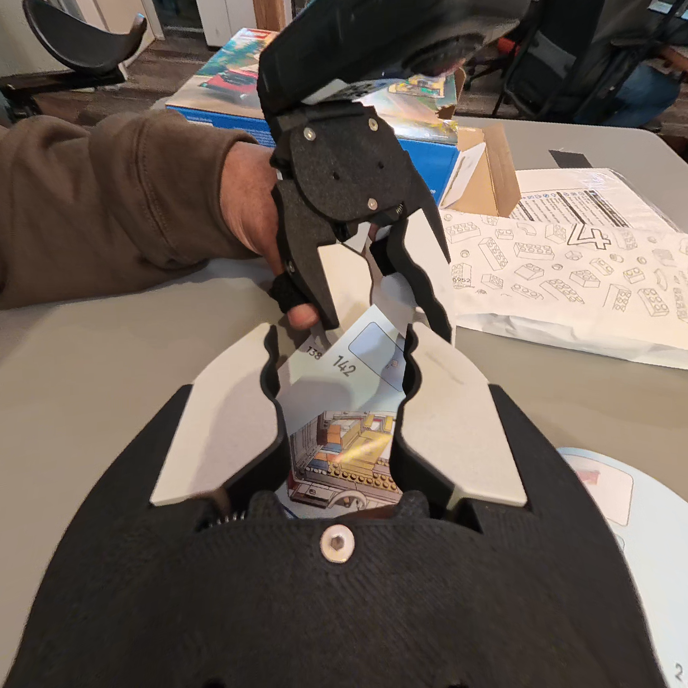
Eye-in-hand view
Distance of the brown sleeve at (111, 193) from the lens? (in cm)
about 18.1cm
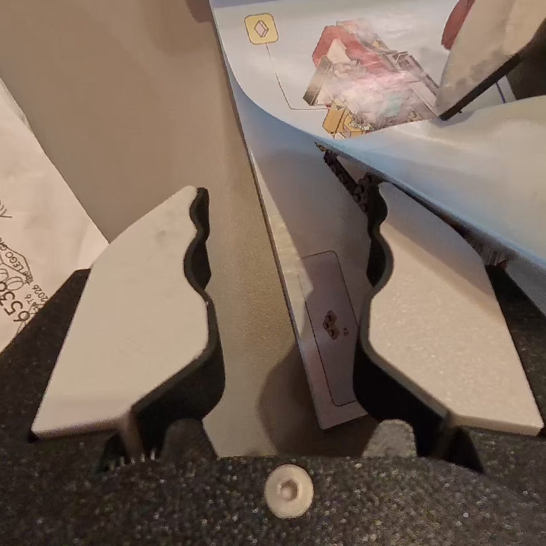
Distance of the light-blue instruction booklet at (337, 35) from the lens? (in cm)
about 16.8cm
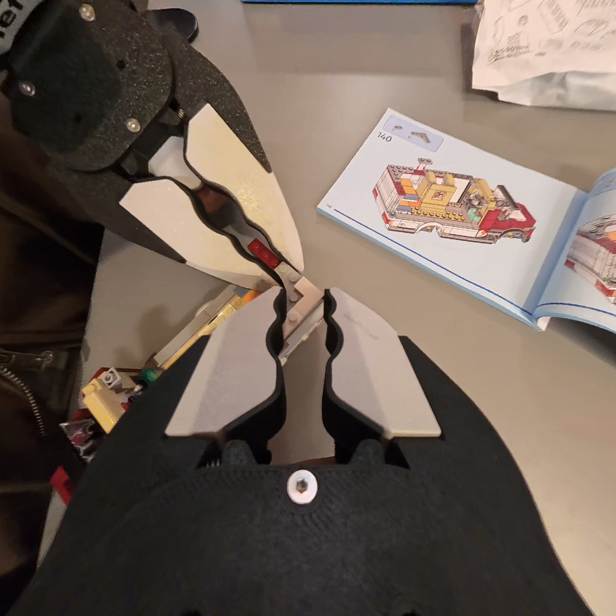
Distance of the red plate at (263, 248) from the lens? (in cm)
about 15.2cm
